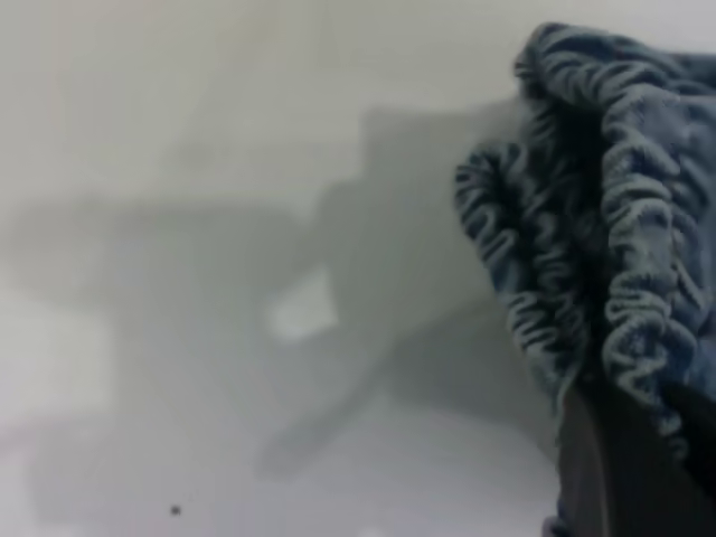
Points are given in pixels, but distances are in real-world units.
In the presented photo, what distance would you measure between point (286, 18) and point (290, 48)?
15 mm

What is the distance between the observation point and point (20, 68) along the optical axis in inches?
11.47

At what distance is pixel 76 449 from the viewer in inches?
10.67

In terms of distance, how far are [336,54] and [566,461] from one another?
24.4 centimetres

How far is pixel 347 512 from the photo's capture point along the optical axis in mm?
285

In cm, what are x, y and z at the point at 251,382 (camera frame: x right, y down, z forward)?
(-4.8, 4.4, 28.7)

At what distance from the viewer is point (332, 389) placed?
0.292 metres

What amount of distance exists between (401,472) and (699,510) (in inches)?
8.29

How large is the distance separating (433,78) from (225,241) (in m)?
0.123

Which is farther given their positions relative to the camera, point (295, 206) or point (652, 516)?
point (295, 206)

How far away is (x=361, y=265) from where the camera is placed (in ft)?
0.993

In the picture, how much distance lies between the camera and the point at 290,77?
312mm

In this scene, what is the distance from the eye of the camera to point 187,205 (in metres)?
0.295

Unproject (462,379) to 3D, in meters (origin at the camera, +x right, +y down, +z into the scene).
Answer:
(0.043, 0.046, 0.302)

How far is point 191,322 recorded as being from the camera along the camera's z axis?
0.287m

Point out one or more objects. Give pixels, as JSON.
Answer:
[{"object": "gathered elastic waistband", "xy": [604, 247]}]

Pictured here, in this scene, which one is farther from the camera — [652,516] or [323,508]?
[323,508]

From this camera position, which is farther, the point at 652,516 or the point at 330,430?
the point at 330,430
